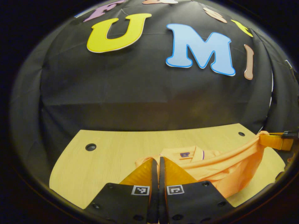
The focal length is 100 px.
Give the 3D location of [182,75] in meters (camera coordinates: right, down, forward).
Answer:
(0.146, -0.189, 0.408)

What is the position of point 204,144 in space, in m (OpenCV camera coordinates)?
(0.263, 0.179, 0.400)

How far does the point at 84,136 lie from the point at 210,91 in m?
0.722

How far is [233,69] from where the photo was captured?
1.231ft

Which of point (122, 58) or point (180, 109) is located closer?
point (122, 58)

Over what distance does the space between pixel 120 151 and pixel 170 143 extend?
22.7 centimetres

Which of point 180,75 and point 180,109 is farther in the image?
point 180,109

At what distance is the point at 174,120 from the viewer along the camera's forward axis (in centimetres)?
50.6

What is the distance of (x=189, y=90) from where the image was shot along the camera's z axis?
1.411ft

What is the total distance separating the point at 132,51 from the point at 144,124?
41.4 centimetres

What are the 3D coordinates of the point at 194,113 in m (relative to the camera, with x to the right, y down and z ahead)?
(0.237, 0.011, 0.491)

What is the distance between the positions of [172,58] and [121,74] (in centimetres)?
24.2

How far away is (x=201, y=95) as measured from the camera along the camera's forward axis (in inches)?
17.30

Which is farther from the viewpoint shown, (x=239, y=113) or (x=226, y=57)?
(x=239, y=113)

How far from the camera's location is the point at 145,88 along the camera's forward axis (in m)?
0.438

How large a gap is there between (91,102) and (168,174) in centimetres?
50.5

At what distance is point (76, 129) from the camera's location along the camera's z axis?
0.518m

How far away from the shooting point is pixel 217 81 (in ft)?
1.350

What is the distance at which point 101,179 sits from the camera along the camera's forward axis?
0.753 feet

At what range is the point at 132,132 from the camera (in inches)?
20.15

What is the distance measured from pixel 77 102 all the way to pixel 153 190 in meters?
0.573
